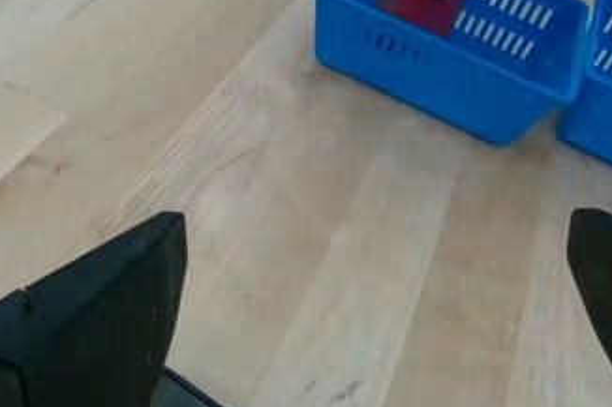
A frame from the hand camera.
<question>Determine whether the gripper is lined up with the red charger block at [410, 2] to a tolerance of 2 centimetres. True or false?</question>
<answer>false</answer>
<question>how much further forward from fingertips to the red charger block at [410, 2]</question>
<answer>I'd say 0.266 metres.</answer>
